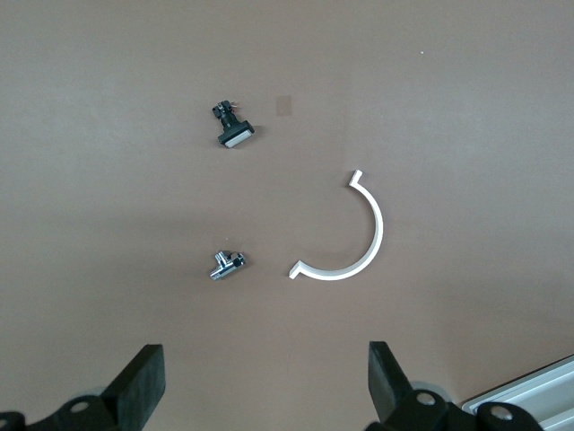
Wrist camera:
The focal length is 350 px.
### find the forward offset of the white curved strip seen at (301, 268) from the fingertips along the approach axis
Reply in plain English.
The fingertips would draw even with the white curved strip seen at (301, 268) after a forward move of 37.4 centimeters.

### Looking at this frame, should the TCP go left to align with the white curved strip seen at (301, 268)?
no

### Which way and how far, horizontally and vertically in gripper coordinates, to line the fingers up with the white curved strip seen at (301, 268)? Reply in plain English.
In the tool frame, pointing the fingers straight at the white curved strip seen at (301, 268) calls for a shift of 2.8 centimeters right and 4.7 centimeters down.

